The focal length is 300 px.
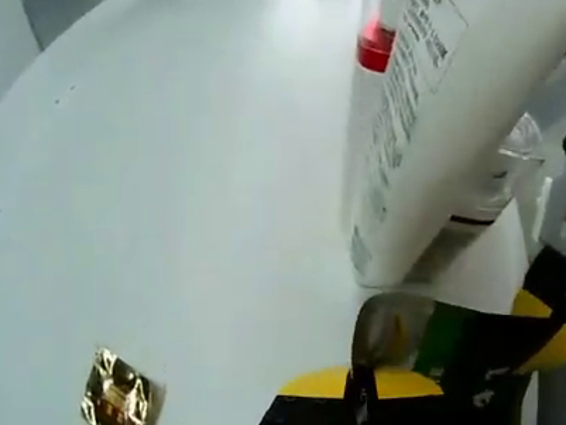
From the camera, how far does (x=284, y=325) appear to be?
0.540 ft

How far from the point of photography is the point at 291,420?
0.218 feet

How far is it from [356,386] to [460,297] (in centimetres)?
11.3

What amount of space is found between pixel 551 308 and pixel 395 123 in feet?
0.35

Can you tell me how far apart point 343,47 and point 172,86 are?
0.654ft

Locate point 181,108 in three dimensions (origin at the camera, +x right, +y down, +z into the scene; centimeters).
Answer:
(-10.6, -10.5, 27.8)

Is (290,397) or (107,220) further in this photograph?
(107,220)

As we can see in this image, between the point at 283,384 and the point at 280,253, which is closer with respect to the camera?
the point at 283,384

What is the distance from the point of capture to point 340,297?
169 mm

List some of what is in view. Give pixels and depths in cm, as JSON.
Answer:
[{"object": "red cap", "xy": [374, 40], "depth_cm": 8.9}, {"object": "tall white squeeze tube", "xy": [463, 75], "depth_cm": 4.1}, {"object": "crinkly gold foil packet", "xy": [123, 387], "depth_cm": 15.4}]

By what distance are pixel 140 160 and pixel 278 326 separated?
19.1 centimetres

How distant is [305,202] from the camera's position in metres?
0.20

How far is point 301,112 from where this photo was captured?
25.3 centimetres

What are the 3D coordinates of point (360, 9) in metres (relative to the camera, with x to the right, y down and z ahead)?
(0.099, -0.322, 0.380)

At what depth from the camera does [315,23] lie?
0.35 m

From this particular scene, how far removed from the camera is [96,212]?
0.744 ft

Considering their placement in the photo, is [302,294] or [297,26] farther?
[297,26]

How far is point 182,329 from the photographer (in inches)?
6.69
